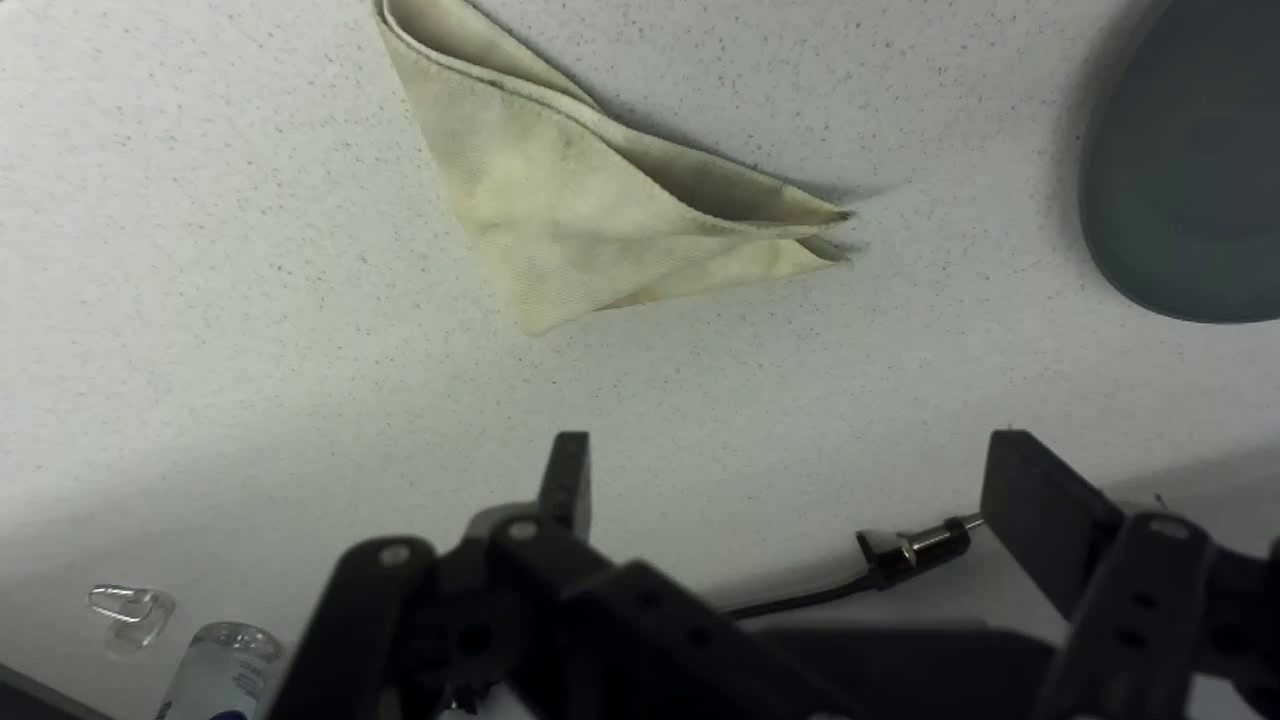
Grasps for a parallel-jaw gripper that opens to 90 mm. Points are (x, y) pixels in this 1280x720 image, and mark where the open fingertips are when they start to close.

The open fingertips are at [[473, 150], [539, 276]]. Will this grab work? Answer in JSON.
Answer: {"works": false, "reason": "slips"}

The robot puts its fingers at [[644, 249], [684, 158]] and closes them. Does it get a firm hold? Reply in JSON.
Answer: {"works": true}

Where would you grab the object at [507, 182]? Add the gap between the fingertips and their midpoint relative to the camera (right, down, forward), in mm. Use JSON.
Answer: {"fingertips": [[618, 110], [664, 248]], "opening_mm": 79, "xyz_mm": [-1, -90, 368]}

